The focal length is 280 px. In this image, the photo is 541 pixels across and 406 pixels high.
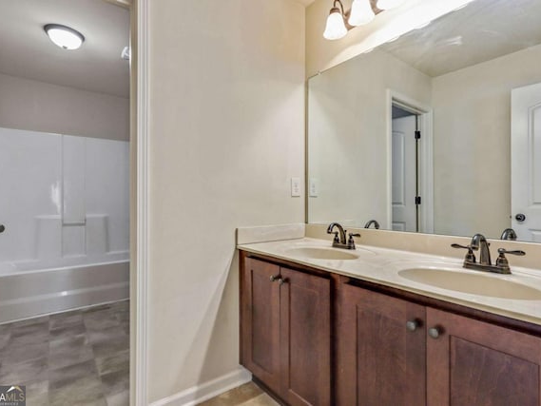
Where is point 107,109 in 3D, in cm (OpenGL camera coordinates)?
(-203, 117, -351)

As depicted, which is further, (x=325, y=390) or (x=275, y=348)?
(x=275, y=348)

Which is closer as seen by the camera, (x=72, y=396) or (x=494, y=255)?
(x=494, y=255)

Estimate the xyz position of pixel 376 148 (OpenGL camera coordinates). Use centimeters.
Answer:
(64, 32, -168)

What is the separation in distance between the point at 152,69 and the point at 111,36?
53.3 inches

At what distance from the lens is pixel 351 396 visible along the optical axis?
102 cm

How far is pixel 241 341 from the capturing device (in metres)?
1.58

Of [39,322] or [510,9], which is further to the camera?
[39,322]

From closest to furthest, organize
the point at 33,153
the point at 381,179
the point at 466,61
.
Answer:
the point at 466,61, the point at 381,179, the point at 33,153

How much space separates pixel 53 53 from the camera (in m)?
2.52

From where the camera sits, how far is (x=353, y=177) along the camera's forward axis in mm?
1809

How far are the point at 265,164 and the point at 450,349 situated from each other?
1.26 meters

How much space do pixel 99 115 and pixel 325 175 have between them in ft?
10.0

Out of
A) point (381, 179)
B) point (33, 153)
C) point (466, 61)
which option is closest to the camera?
point (466, 61)

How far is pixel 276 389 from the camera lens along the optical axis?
134 centimetres

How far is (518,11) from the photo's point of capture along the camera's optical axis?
1.15 meters

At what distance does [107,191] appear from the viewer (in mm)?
3542

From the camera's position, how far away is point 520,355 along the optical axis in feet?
2.17

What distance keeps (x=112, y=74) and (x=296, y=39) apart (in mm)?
2132

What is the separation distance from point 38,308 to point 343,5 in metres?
3.47

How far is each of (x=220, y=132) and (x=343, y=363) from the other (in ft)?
4.02

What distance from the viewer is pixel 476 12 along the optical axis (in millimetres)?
1242

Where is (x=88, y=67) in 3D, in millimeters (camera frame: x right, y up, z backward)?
(-1797, 1345, -2772)
